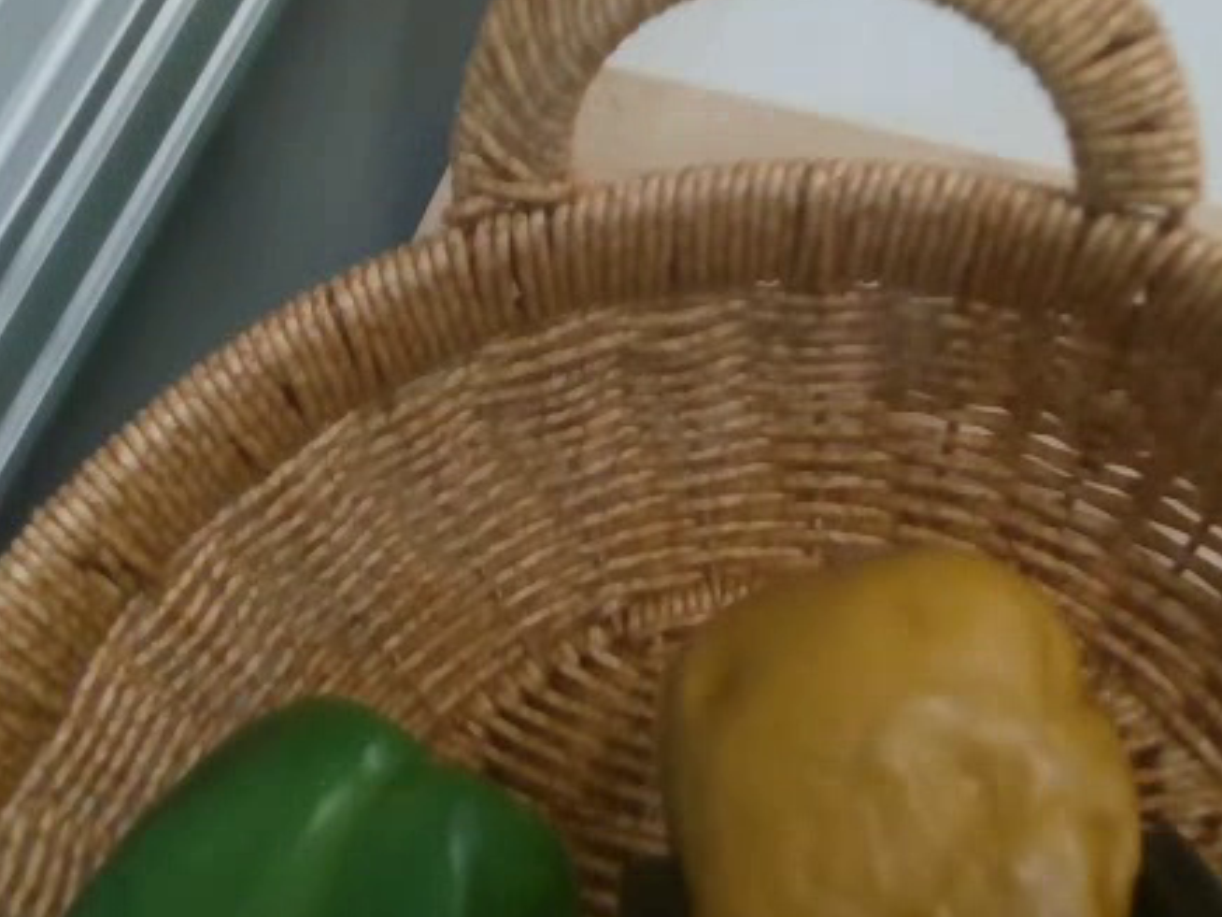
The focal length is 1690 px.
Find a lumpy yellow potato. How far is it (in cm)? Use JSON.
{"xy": [903, 820], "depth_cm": 16.1}
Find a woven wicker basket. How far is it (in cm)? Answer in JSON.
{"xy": [875, 340], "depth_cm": 27.4}
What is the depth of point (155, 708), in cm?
27.5
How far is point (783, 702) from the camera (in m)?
0.170
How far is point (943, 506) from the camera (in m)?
0.292
